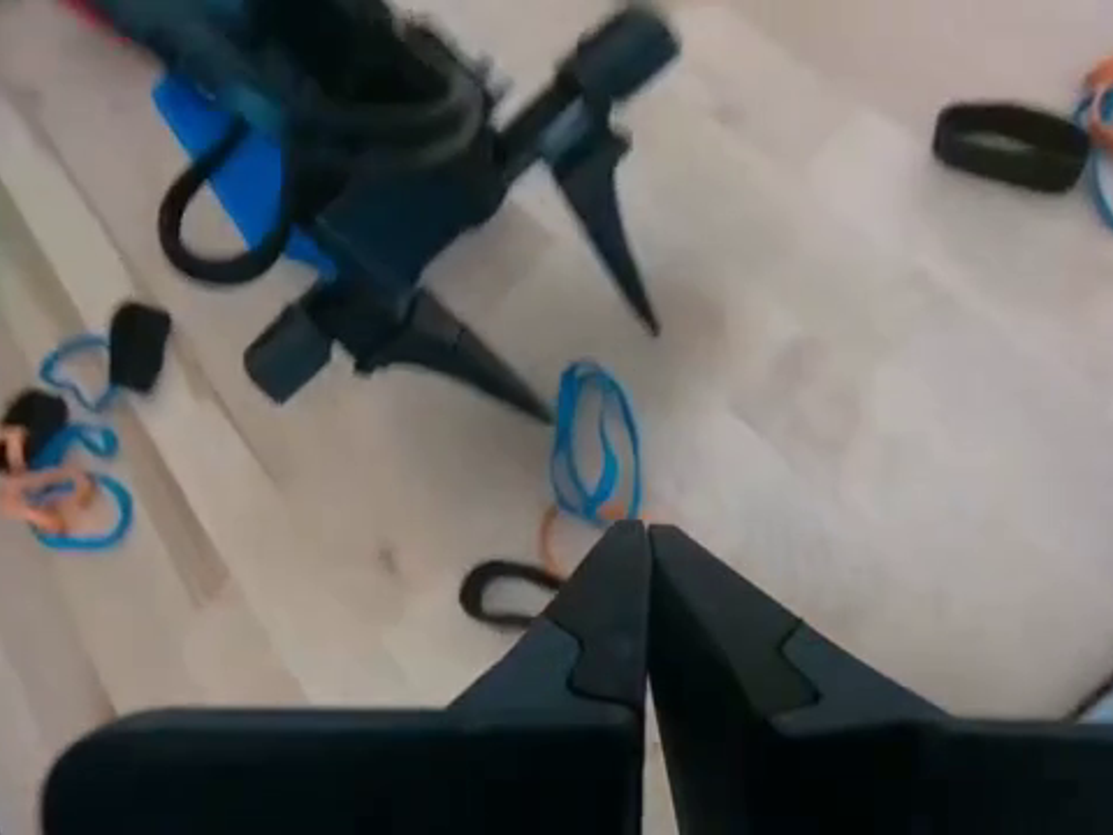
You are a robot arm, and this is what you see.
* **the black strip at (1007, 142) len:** 0.056m
